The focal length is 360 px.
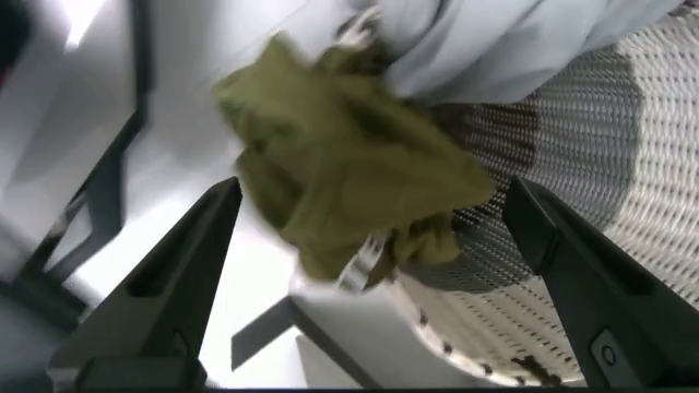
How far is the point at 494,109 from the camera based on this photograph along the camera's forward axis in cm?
61.4

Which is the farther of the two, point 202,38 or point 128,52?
point 202,38

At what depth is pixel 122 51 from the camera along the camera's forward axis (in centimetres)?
30.3

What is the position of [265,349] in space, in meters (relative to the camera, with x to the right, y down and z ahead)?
(-0.151, 0.282, 0.641)

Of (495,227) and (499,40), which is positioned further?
(495,227)

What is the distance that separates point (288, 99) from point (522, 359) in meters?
0.297

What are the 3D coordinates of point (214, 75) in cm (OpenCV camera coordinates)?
(-21.0, -19.0, 54.9)

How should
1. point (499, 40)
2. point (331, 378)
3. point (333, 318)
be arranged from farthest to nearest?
1. point (333, 318)
2. point (331, 378)
3. point (499, 40)

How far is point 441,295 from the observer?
0.382m

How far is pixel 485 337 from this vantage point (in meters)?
0.324

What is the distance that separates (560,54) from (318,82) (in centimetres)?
11.9

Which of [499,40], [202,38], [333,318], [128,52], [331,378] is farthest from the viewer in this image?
[333,318]

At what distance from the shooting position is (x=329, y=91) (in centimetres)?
17.4

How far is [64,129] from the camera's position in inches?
12.24

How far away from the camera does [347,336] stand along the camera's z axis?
823 mm

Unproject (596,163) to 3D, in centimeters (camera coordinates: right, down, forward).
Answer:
(36.4, -4.9, 50.7)

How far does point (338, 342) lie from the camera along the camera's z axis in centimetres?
81.8

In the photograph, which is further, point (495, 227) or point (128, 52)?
point (495, 227)

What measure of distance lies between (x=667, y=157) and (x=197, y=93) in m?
0.655

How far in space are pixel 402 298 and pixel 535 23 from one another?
17.5 cm

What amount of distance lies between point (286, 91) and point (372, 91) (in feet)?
0.146

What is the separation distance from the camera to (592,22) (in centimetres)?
15.4

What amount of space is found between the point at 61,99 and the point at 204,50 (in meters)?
0.270
